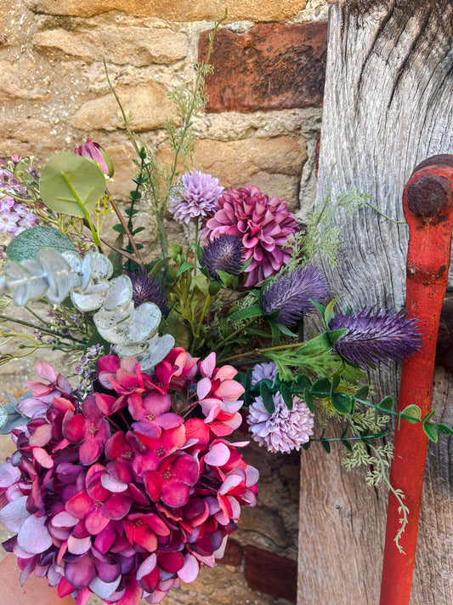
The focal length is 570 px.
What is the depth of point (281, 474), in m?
0.829
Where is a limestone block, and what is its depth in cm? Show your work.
Position in the image: (118, 44)
Edges: (35, 39), (186, 48)
Apparent span = sqrt((186 - 35)^2 + (48 - 39)^2) = 151 px
Physical span ≈ 20.6 cm
Depth = focal length * physical span / apparent span = 570 * 20.6 / 151 = 77.8 cm
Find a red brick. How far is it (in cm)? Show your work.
Position in the image: (267, 67)
Edges: (207, 77), (325, 57)
Apparent span = sqrt((325 - 207)^2 + (77 - 57)^2) = 120 px
Physical span ≈ 15.3 cm
Depth = focal length * physical span / apparent span = 570 * 15.3 / 120 = 72.7 cm
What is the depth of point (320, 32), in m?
0.710
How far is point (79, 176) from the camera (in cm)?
53.2
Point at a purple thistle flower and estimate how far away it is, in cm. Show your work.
Position in the image: (376, 336)
Edges: (330, 328), (419, 337)
Apparent span = sqrt((419 - 330)^2 + (337 - 328)^2) = 89 px
Physical span ≈ 8.8 cm
Depth = focal length * physical span / apparent span = 570 * 8.8 / 89 = 56.4 cm
